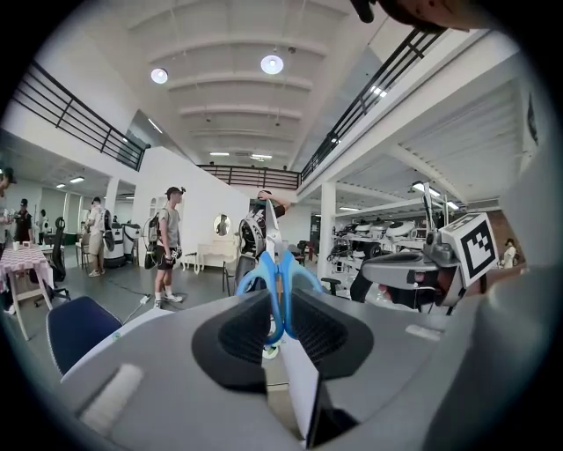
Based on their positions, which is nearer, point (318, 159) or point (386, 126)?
point (386, 126)

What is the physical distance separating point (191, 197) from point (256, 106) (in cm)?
467.2

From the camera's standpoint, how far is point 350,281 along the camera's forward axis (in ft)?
7.422

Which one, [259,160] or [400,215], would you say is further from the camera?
[259,160]

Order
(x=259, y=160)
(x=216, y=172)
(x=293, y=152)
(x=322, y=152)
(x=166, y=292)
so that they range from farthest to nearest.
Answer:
(x=259, y=160)
(x=293, y=152)
(x=216, y=172)
(x=322, y=152)
(x=166, y=292)

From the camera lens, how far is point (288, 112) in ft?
15.558

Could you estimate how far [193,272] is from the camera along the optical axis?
2.890 metres

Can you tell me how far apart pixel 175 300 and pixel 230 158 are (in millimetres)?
8325

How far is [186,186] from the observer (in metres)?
3.208

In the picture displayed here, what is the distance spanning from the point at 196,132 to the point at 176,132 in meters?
1.284

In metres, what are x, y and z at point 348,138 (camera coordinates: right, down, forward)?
(1.094, -1.392, 1.794)

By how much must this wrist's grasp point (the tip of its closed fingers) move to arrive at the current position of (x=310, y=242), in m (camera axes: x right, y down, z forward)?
(1.391, 0.801, 6.005)

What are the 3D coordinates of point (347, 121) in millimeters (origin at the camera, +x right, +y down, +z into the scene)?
(1404, -2181, 2201)

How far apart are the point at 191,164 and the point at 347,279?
195.28 inches

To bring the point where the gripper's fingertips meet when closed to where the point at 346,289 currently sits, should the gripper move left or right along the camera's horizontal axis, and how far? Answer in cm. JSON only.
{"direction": "right", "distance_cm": 116.3}

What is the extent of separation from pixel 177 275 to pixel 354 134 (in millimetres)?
4464

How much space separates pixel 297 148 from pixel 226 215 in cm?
473.1

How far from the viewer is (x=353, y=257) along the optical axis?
212.8 cm

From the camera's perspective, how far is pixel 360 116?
1831 mm

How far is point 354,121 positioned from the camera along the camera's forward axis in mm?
2030

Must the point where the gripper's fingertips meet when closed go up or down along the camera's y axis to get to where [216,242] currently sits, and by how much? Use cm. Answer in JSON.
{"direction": "down", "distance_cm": 41.5}

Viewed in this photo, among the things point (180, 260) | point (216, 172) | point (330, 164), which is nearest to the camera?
point (330, 164)

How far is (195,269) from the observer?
115.63 inches

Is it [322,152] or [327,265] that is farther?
[322,152]

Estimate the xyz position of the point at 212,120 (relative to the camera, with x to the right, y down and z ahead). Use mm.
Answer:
(-3260, -4955, 4914)

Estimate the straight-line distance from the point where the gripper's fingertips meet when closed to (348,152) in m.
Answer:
2.525

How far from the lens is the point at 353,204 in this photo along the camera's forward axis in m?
5.256
